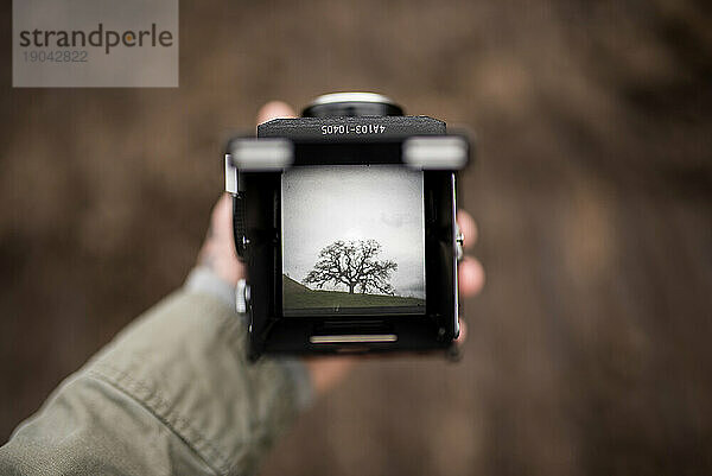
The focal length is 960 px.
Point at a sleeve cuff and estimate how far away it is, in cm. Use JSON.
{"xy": [228, 298], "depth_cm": 42.2}
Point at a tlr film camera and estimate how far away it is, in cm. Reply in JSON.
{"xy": [347, 228], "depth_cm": 39.2}
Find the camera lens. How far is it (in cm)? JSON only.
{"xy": [351, 106], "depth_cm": 38.9}
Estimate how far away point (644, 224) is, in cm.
58.9
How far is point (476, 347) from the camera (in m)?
0.583
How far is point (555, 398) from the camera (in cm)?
57.7
